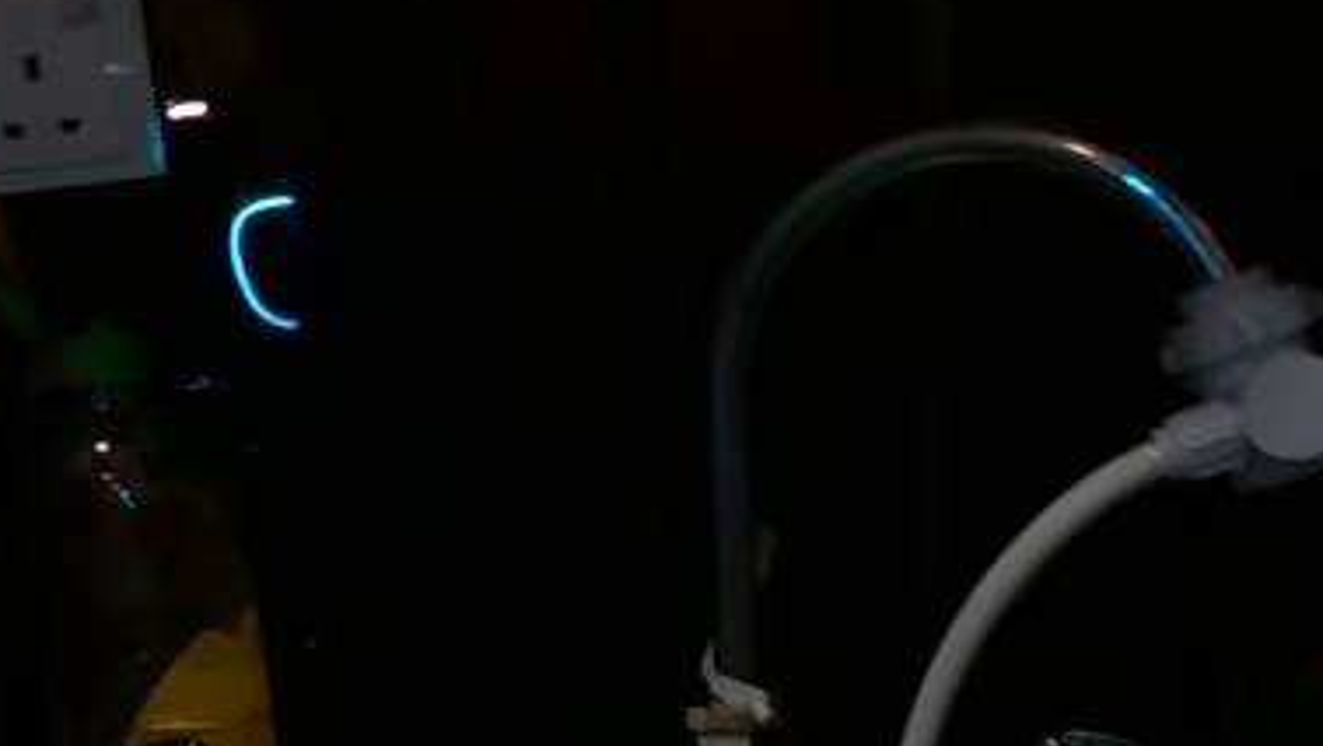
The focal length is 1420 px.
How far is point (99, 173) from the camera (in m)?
0.506
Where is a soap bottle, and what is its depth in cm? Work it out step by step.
Location: (155, 625)
Opposite edges: (59, 713), (267, 687)
Apparent size = √((267 - 59)² + (713 - 687)²) = 210 px
Actual size ≈ 7.4 cm
Depth = focal length × actual size / apparent size = 1420 × 7.4 / 210 = 50.0 cm
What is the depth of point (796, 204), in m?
0.435
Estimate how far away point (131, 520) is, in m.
0.466
